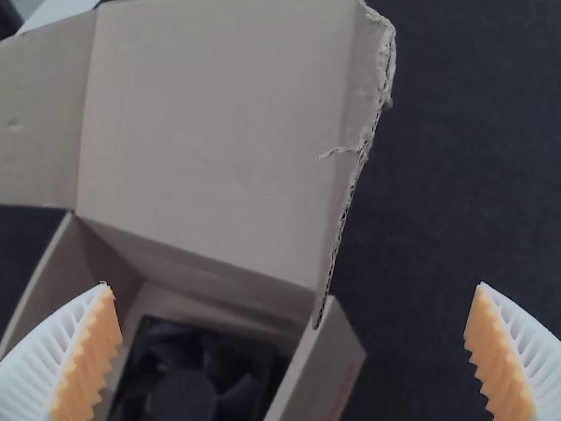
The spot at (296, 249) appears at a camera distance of 22.2 centimeters.
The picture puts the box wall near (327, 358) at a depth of 22.2 centimeters.
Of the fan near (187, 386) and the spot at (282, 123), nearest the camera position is the spot at (282, 123).
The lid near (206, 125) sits 23.5 centimeters from the camera.
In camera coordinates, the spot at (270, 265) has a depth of 22.8 centimeters.
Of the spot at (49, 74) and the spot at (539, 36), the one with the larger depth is the spot at (539, 36).
